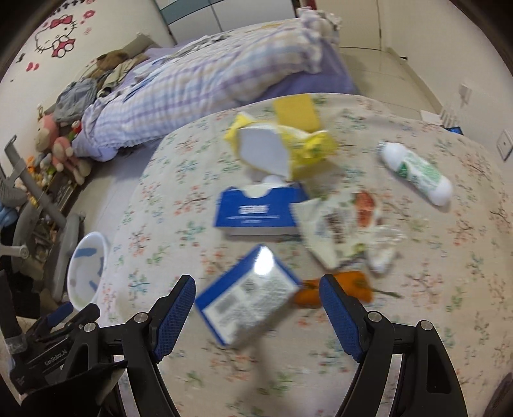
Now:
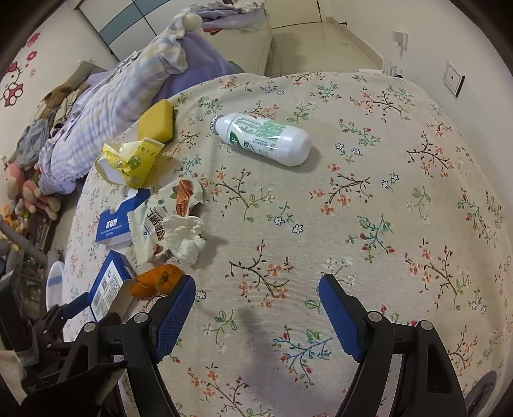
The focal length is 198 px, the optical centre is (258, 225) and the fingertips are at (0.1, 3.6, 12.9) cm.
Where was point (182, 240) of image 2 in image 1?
[383, 250]
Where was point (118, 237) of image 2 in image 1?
[262, 229]
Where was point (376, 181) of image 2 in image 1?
[476, 229]
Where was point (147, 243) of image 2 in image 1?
[328, 244]
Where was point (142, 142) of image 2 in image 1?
[325, 134]
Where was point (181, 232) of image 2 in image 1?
[386, 242]
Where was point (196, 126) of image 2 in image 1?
[349, 137]
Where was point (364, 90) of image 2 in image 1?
[467, 155]
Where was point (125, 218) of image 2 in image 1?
[285, 209]
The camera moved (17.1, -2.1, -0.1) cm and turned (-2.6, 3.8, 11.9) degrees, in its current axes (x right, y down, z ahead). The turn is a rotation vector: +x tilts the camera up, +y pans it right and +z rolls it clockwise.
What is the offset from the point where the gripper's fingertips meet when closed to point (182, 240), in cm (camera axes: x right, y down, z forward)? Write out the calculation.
In image 1: (383, 250)
Lens distortion: too large to triangulate
Depth: about 16.3 cm
Right of the camera: about -6.6 cm
Down from the camera: about 1.3 cm
From the fingertips = (right, down, depth) - fingertips = (-6.6, 1.3, 16.3) - (0.1, 3.6, 12.9) = (-6.7, -2.3, 3.4) cm
Would closing now pinch that exact spot? no
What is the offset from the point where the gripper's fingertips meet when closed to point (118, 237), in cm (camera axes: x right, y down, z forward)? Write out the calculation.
In image 1: (262, 229)
Lens distortion: too large to triangulate
Depth: about 20.4 cm
Right of the camera: about -17.7 cm
Down from the camera: about 1.5 cm
From the fingertips = (right, down, depth) - fingertips = (-17.7, 1.5, 20.4) - (0.1, 3.6, 12.9) = (-17.8, -2.1, 7.5) cm
Would closing now pinch that exact spot? no
